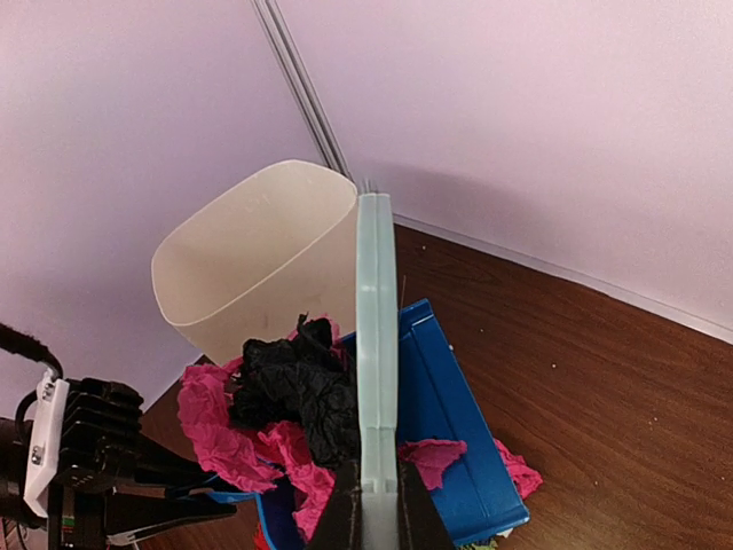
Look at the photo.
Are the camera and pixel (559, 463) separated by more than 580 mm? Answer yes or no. No.
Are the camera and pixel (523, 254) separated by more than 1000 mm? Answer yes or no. No.
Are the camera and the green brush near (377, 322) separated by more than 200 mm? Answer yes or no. No.
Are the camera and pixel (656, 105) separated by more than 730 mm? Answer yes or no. No.
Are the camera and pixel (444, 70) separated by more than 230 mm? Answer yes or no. Yes.
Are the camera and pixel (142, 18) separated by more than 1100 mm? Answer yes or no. No.
